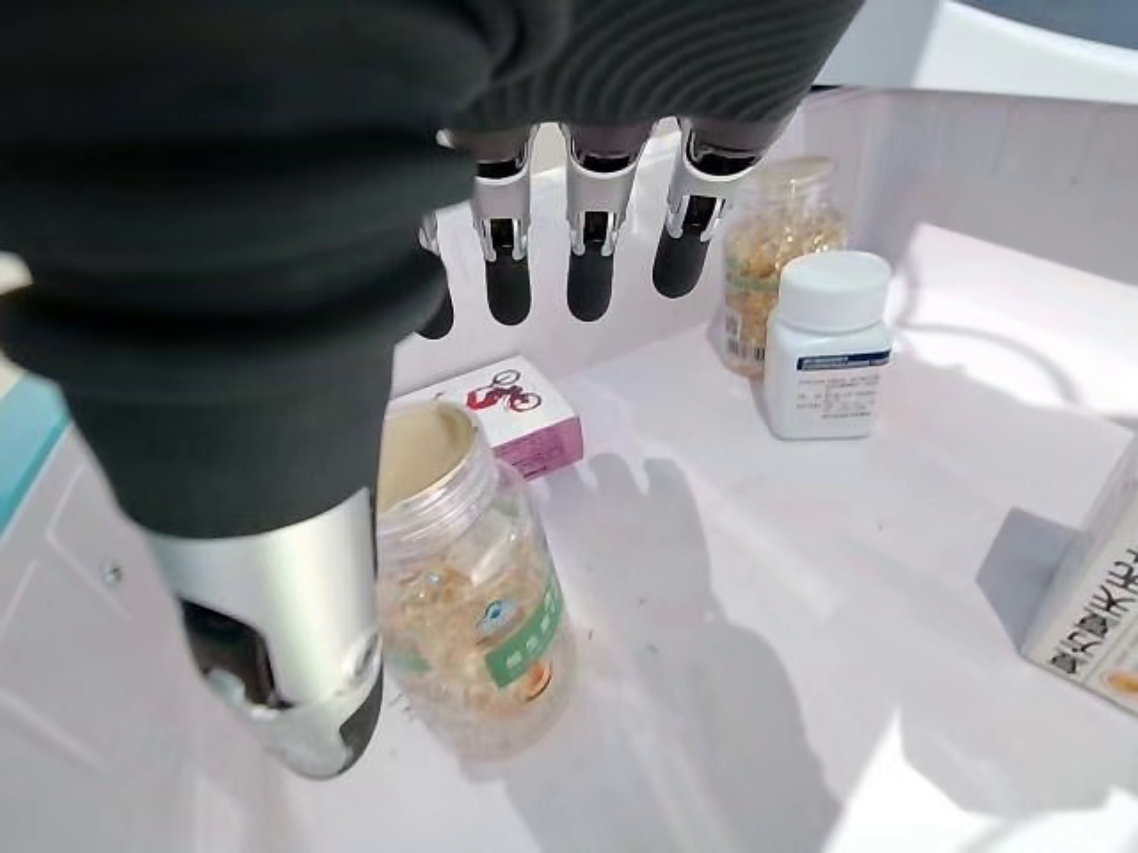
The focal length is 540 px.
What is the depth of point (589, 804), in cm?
14.6
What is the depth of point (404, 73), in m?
0.042
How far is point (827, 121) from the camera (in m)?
0.273
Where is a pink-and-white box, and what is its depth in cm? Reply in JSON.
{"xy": [530, 425], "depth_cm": 23.9}
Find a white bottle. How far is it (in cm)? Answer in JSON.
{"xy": [827, 336], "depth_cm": 21.2}
